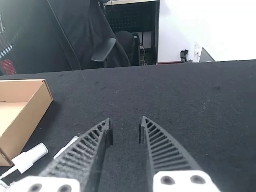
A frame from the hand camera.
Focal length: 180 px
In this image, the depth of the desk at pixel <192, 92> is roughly 341 mm.
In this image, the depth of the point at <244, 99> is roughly 315 mm.
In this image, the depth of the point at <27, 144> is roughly 279 mm.
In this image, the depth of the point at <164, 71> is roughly 403 mm.
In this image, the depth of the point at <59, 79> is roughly 410 mm.
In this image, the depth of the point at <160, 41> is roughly 1433 mm.
